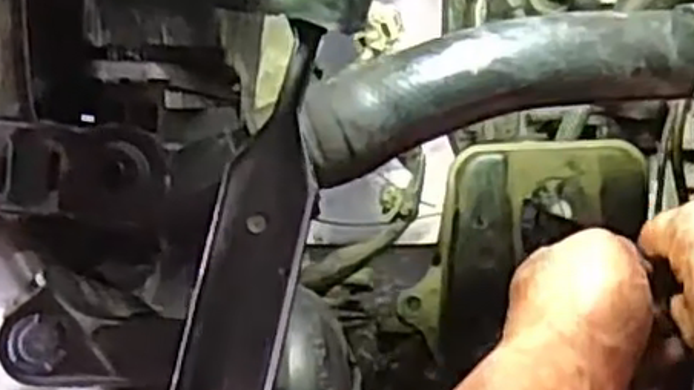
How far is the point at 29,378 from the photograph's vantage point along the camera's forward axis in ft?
1.027

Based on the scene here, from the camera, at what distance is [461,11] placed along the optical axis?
2.667ft

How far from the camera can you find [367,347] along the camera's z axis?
55.2 cm

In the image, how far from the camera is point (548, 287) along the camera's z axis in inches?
15.51

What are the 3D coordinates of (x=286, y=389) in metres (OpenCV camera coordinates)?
(-0.022, 0.071, 0.346)

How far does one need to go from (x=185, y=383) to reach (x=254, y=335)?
0.027 m

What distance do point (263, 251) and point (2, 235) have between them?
87mm

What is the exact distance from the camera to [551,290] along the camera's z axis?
39.2cm

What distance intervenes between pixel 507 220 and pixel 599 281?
0.394ft

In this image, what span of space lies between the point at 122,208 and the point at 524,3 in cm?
31.8

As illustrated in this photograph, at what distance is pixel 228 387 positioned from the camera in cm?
31.5

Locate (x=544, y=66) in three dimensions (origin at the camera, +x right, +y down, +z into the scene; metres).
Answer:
(0.083, -0.054, 0.397)

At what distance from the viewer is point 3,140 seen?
0.318 m

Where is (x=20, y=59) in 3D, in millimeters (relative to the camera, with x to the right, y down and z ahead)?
(-113, -47, 335)

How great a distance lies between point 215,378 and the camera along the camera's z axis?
31.5 centimetres

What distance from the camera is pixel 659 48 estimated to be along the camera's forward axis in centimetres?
41.0
